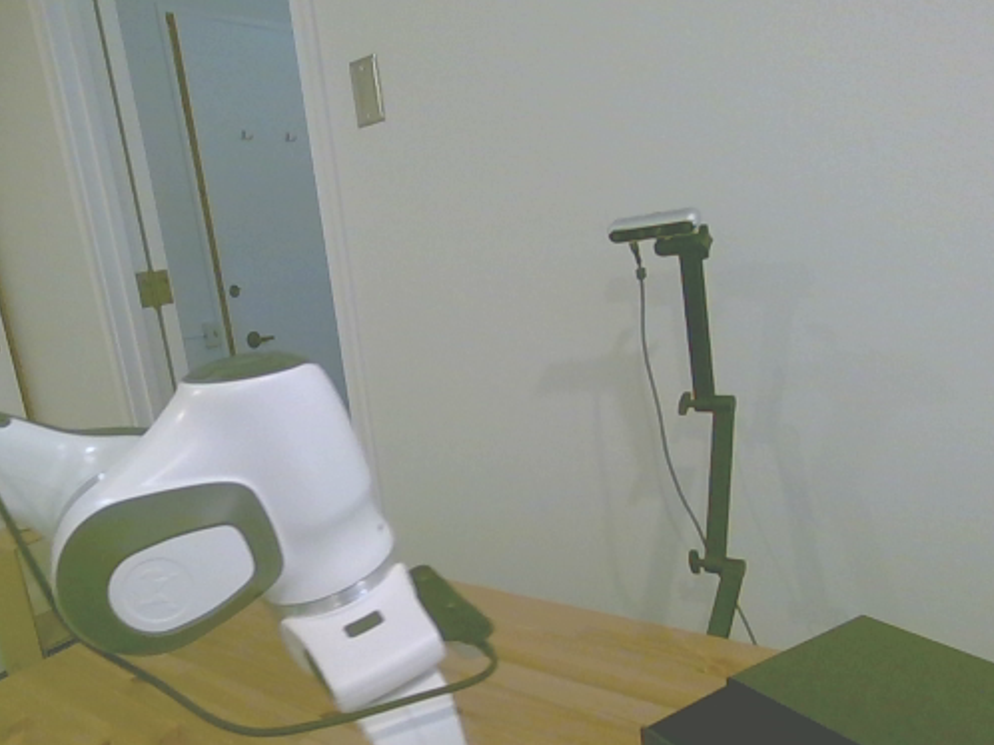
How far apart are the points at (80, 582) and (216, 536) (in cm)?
6.7
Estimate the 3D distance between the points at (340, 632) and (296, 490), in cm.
8.2
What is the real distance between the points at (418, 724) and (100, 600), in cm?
17.1
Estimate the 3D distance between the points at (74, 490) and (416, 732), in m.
0.23
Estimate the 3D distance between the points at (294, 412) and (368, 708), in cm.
15.9
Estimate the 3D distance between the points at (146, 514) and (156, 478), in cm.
2.2
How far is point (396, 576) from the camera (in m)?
0.45
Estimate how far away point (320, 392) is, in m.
0.42
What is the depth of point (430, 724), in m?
0.41
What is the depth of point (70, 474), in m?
0.47
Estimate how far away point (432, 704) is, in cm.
41.1
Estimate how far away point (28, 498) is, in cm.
46.6
